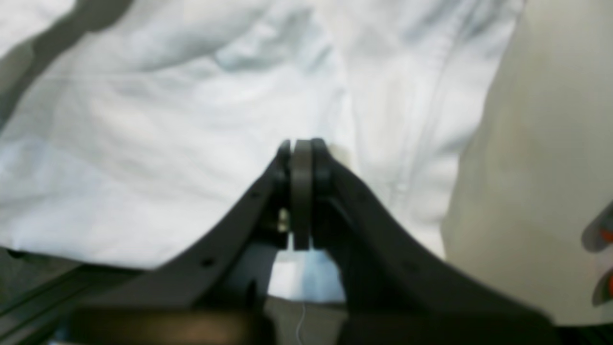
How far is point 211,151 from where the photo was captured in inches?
5.77

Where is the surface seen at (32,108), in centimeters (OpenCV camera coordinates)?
(-16.3, -3.8, 15.3)

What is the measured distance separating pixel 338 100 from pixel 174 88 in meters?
0.089

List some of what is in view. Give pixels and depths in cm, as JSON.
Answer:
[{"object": "cloth", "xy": [167, 120], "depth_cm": 14.6}]

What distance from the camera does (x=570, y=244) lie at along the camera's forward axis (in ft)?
0.439

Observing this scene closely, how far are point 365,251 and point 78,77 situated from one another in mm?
181

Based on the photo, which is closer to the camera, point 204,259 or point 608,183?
point 204,259

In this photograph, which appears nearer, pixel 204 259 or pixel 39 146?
pixel 204 259

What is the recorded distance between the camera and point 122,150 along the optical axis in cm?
15.1

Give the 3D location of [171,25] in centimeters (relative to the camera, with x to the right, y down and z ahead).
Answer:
(-7.0, -7.6, 13.5)

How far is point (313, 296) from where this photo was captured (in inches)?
5.91

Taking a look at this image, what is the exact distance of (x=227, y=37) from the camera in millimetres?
134

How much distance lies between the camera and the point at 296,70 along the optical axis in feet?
0.446

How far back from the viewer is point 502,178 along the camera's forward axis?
13.3 cm

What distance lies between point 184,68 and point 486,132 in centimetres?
15.9

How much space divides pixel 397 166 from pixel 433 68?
0.051 m

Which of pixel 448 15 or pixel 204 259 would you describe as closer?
pixel 204 259

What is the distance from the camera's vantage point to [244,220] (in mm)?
74
